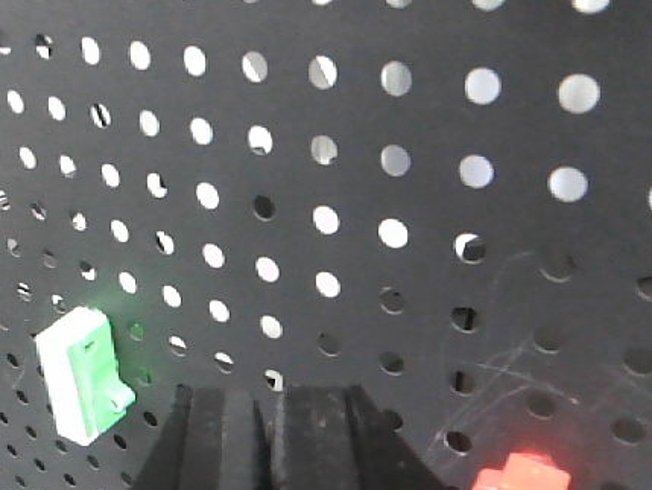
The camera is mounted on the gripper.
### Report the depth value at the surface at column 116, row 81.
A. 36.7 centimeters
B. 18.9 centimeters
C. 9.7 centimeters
B.

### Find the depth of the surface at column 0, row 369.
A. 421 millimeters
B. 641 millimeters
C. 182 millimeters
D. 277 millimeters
D.

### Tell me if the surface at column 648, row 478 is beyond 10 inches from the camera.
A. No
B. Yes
A.

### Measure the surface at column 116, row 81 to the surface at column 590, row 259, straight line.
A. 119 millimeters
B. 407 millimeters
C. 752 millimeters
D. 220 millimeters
A.

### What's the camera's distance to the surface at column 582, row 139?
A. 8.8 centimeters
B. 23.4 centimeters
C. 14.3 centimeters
C.

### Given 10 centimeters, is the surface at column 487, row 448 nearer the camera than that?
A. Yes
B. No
B.

